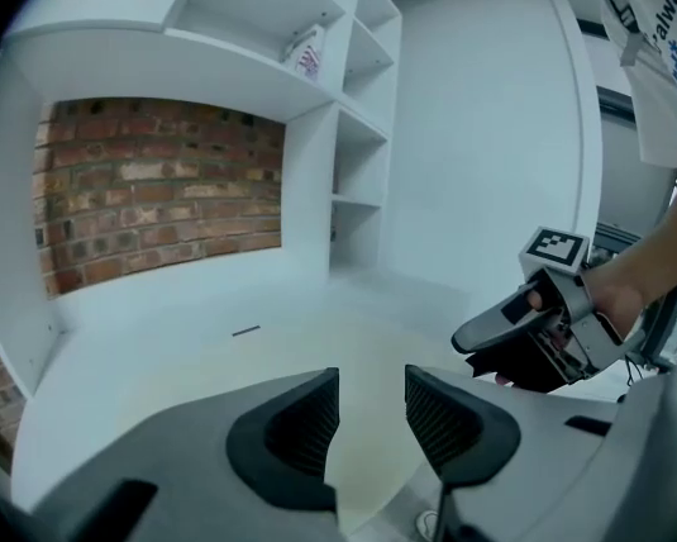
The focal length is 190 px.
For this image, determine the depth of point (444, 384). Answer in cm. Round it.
About 7 centimeters.
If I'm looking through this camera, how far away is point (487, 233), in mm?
About 484 millimeters.
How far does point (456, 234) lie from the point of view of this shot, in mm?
About 552 millimeters.
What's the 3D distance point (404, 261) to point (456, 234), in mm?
About 216 millimeters.
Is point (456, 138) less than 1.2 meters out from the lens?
Yes.
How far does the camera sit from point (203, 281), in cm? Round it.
About 48 centimeters.
